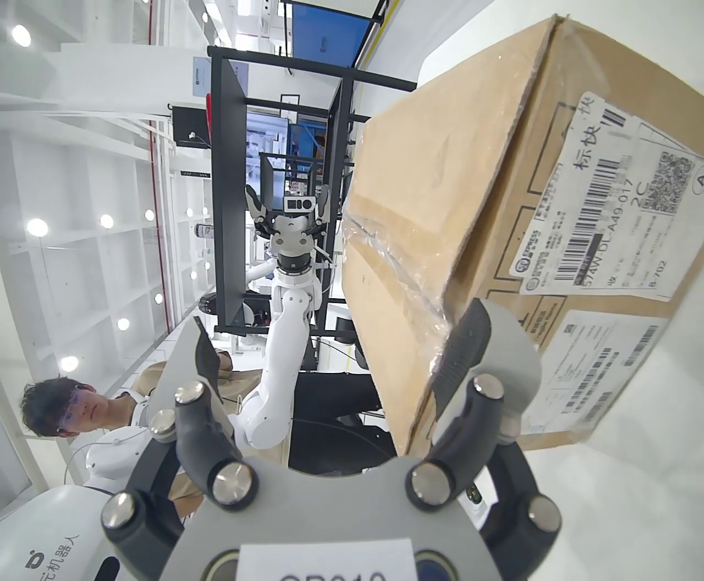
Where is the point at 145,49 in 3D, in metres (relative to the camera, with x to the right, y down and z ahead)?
(-2.151, -2.577, 2.618)

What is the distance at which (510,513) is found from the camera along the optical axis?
6.5 cm

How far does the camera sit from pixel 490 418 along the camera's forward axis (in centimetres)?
6.4

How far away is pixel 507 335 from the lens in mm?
81

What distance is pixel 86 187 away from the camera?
3.733 m

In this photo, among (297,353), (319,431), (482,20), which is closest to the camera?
(482,20)

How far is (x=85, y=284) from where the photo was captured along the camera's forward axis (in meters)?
3.828

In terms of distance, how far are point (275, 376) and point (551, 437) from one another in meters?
0.458

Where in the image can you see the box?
[440,193]

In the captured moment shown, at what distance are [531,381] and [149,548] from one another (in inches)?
4.11

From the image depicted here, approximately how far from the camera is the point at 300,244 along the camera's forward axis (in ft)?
1.480

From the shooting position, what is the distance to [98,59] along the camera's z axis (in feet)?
8.557

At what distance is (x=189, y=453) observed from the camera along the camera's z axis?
6.4 centimetres

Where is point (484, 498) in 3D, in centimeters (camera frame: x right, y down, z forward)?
(16.2, 24.4, 29.8)

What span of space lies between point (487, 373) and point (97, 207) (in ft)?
18.441

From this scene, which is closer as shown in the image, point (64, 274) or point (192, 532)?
point (192, 532)

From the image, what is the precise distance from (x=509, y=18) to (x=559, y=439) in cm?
46.5

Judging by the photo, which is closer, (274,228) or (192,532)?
(192,532)
